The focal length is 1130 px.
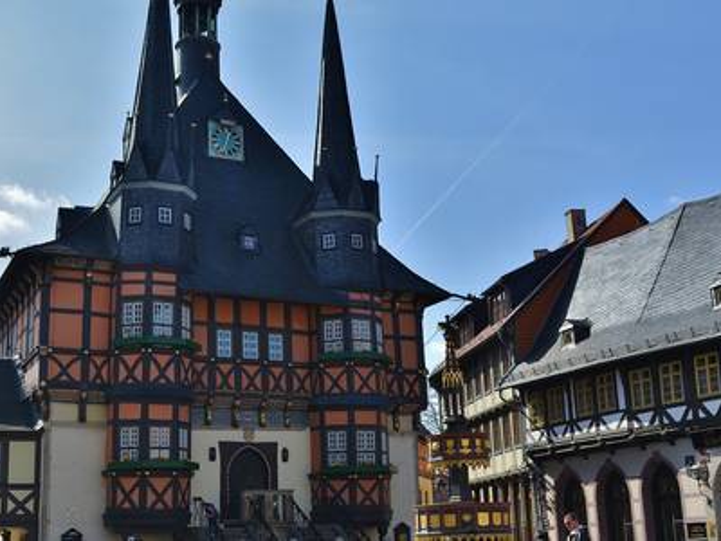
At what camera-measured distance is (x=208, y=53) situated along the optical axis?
1842 inches

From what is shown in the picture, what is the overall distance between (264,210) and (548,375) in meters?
12.4

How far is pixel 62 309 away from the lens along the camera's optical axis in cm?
3640

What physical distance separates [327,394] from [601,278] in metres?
11.0

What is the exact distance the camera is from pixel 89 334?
36.6 meters

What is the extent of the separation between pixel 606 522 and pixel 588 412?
360cm

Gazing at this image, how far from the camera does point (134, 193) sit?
37837 millimetres

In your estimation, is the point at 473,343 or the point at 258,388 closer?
the point at 258,388

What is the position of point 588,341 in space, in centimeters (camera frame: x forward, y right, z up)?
(3814, 765, -239)

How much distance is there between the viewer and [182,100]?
44.2 m

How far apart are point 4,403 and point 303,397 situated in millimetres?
10230

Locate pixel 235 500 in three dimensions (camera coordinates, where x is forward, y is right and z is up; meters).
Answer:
(38.60, -4.30, -7.89)

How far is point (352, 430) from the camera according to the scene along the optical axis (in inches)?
1549

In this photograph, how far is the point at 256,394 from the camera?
39123mm

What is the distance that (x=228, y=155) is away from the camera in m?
43.2

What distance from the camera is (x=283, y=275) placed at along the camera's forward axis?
40.7 m

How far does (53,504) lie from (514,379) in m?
16.5

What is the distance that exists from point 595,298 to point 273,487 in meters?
13.2

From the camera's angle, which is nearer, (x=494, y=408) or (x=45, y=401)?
(x=45, y=401)

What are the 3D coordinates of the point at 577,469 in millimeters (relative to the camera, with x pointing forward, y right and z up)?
(38317, 7324, -6722)
